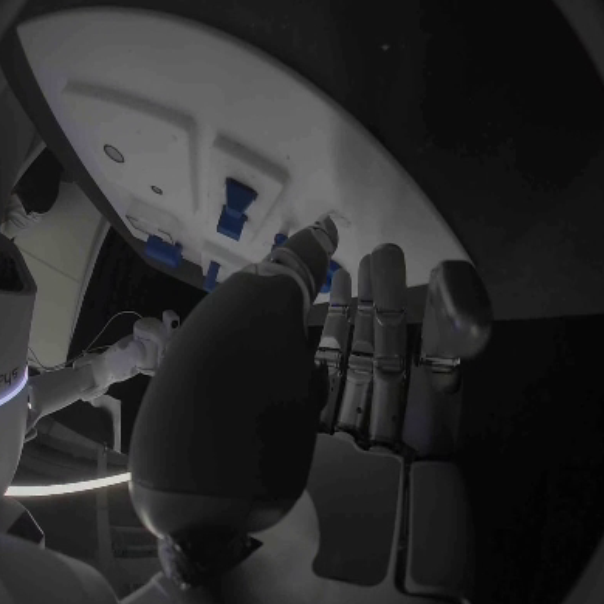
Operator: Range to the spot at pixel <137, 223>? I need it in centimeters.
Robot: 22.0
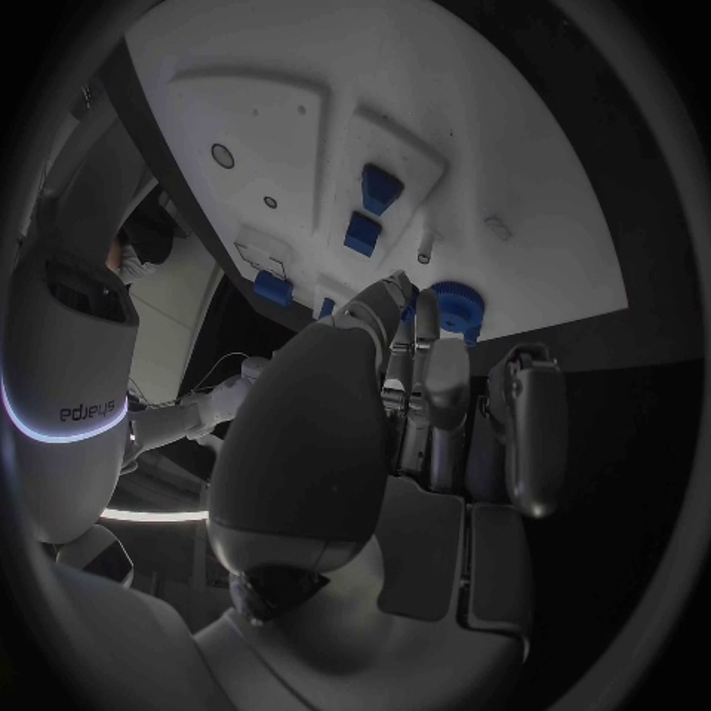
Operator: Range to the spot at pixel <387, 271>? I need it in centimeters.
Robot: 20.0
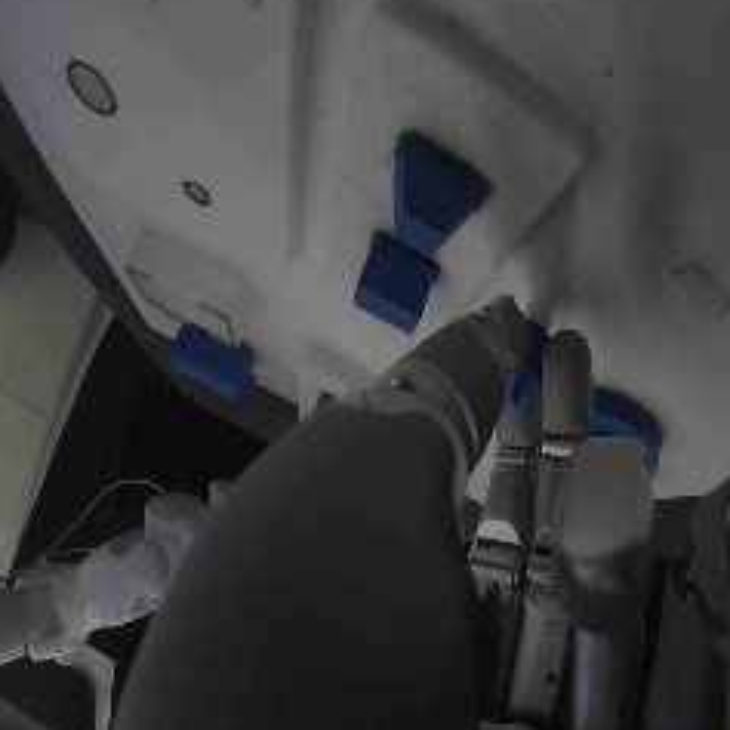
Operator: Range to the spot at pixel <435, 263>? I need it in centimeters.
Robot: 13.4
